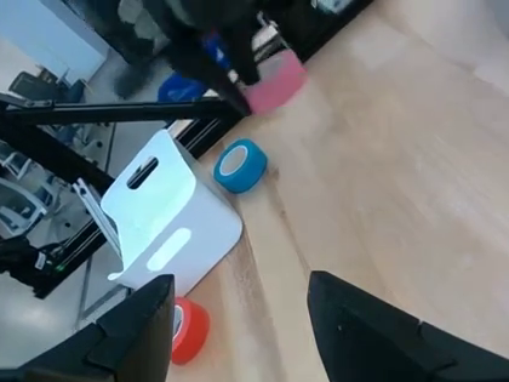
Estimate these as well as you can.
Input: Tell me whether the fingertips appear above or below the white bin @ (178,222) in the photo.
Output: In the photo, the fingertips are below the white bin @ (178,222).
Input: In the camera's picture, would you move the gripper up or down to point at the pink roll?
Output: It's up.
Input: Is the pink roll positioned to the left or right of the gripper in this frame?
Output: Right, no doubt.
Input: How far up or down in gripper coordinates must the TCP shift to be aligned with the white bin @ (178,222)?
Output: Go 77 mm down.
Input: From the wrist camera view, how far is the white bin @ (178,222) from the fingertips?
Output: Close to 265 mm.
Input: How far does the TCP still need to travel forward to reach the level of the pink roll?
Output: 260 mm more.
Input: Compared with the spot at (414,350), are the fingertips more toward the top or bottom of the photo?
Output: The fingertips are nearer the top of the photo than the spot at (414,350).
